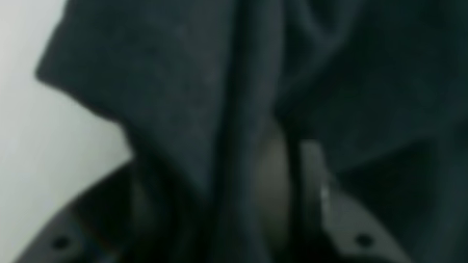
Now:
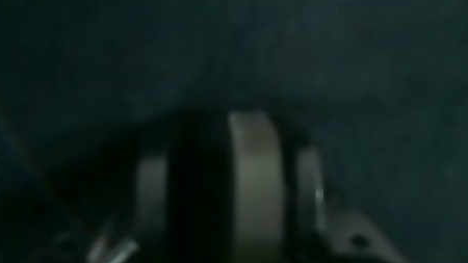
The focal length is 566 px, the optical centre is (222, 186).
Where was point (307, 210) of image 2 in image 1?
on the gripper
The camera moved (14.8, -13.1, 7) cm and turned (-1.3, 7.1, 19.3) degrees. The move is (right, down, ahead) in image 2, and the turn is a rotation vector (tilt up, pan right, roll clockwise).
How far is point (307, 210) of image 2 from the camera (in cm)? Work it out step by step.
Match in image 1: it moves with the camera, so can't triangulate
Depth by eye ~ 9.3 cm
